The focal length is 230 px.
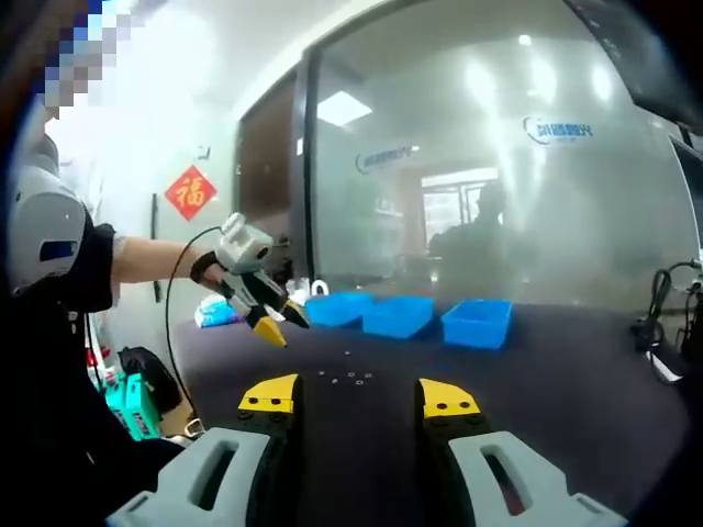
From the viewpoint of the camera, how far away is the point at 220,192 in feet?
5.075

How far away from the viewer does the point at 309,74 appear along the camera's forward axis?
3.185 ft

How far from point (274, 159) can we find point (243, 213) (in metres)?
0.572

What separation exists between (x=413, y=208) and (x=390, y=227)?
114 millimetres

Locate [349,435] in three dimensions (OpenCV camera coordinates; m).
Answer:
(-0.014, 0.163, 0.188)

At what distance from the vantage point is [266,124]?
1.366 m

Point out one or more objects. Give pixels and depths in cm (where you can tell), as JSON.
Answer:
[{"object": "bins", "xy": [398, 316], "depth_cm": 44.1}, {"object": "glass wall", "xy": [494, 165]}, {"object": "hardware", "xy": [350, 374], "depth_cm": 31.3}]

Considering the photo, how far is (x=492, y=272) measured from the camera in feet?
2.014

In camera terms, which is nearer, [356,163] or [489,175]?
[489,175]

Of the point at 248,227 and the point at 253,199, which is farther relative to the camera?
the point at 253,199

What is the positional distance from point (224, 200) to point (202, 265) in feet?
5.432

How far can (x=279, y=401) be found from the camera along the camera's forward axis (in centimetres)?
7.7

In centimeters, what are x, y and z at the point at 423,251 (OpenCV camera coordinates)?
(19.6, -6.1, 74.8)

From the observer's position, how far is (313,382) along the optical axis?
29.4cm

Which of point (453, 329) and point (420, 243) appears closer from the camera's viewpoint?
point (453, 329)

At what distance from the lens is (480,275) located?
63.9 cm

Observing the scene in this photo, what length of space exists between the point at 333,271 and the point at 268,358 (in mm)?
679

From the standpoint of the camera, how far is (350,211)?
923 millimetres
